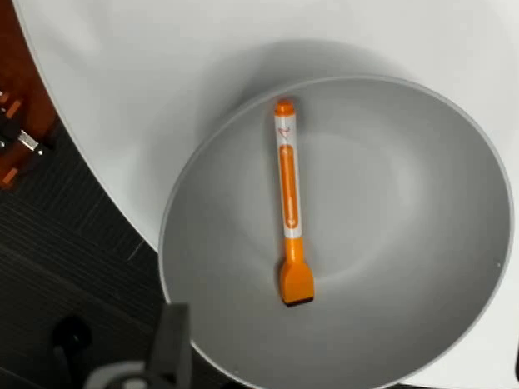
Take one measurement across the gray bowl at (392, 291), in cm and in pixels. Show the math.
Physical size ≈ 17.7 cm
Opposite edges: (158, 254), (512, 221)
Apparent size = √((512 - 158)² + (254 - 221)²) = 356 px
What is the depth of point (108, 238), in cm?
115.7
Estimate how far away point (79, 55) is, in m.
0.302
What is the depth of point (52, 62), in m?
0.302
